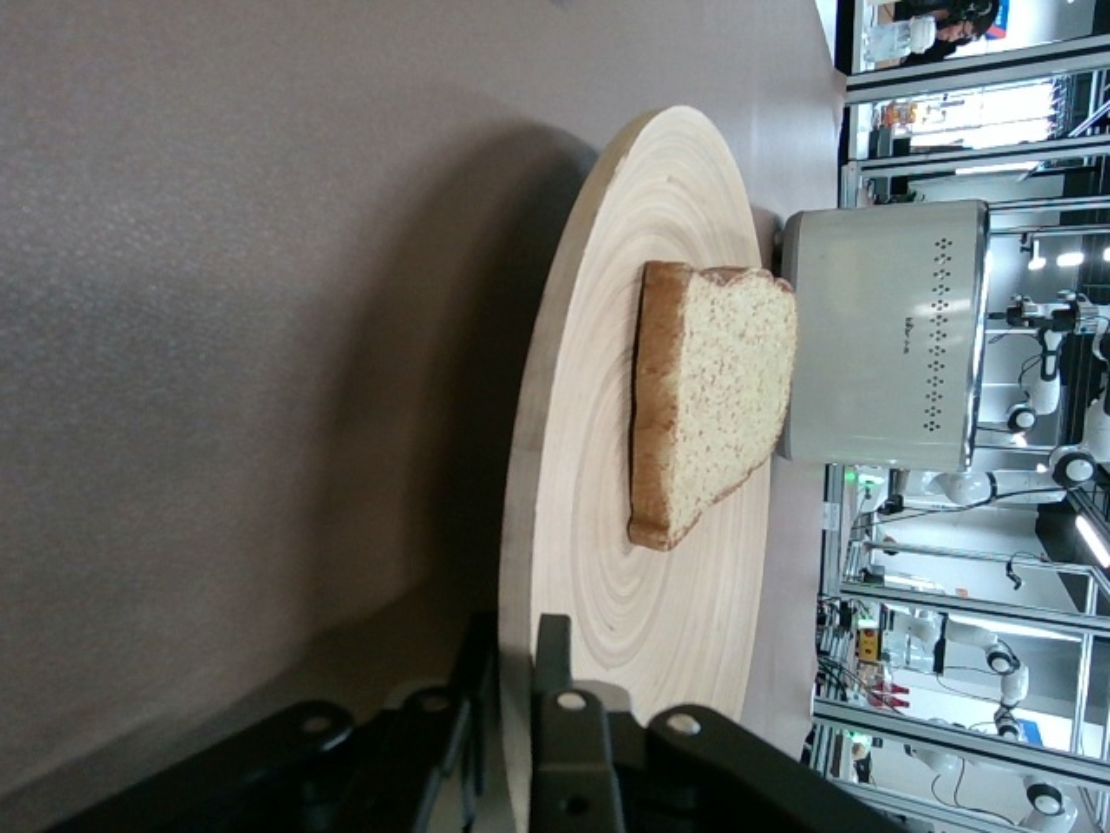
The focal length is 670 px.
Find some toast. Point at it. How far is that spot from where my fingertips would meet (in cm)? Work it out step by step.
Where the fingertips would meet: at (518, 678), depth ~ 16.4 cm
Toast: at (703, 400), depth ~ 28.3 cm
Forward = object depth - fingertip depth = 28.3 - 16.4 = 11.9 cm
Right of the fingertips ~ 7.0 cm
Down from the fingertips ~ -7.2 cm
Total distance = sqrt(forward**2 + right**2 + down**2) = sqrt(11.9**2 + 7.0**2 + (-7.2)**2) = 15.6 cm
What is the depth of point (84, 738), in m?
0.10
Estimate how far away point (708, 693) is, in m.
0.35
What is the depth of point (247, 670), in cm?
13.0
